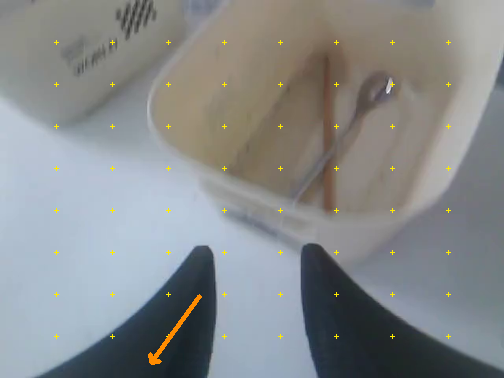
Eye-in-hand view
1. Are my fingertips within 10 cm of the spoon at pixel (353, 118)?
Nope
